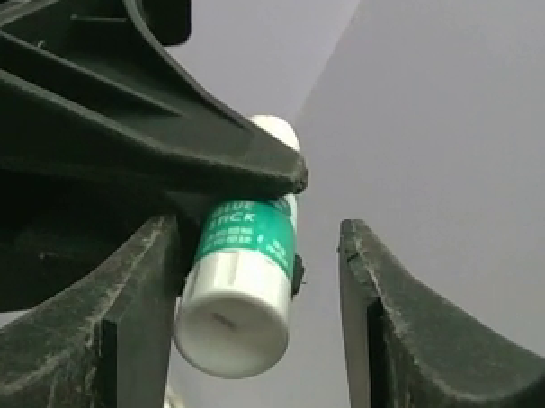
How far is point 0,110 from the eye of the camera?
144 millimetres

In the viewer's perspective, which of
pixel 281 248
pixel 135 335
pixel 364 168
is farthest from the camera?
pixel 364 168

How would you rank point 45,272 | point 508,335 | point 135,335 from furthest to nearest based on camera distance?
point 508,335, point 45,272, point 135,335

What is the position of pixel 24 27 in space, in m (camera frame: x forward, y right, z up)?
(0.173, -0.061, 0.044)

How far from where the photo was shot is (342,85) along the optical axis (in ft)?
2.71

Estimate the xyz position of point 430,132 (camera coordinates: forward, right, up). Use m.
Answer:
(0.717, 0.163, 0.074)

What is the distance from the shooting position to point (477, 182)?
2.184 ft

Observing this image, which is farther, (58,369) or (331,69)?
(331,69)

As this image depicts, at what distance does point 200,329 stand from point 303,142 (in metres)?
0.75

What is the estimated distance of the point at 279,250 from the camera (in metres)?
0.13

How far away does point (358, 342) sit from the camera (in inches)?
4.14

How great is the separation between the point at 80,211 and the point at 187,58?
2.008ft

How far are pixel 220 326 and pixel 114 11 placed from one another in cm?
12.5

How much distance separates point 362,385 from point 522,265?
552mm

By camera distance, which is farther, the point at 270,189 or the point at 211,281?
the point at 270,189

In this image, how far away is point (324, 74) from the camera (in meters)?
0.85

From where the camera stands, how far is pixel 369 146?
77.6 centimetres

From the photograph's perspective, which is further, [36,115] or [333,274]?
[333,274]

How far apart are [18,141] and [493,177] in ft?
1.87

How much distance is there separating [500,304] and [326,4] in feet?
1.28

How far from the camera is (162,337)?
11.9 centimetres

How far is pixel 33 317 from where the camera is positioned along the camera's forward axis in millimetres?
96

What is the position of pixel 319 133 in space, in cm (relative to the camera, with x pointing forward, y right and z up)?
(84.0, 5.6, 8.4)
